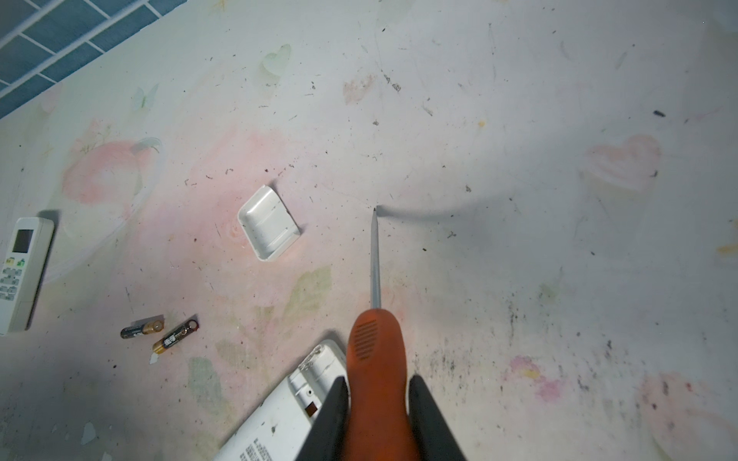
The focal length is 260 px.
[request] Could you work out how far sideways the hand needs to shift to line up with the shallow white plastic cover near (x=267, y=223) (mm)?
[reply] From here, 91 mm left.
[request] what depth is the shallow white plastic cover near (x=267, y=223) at
(Unit: mm)
[reply] Roughly 225 mm.
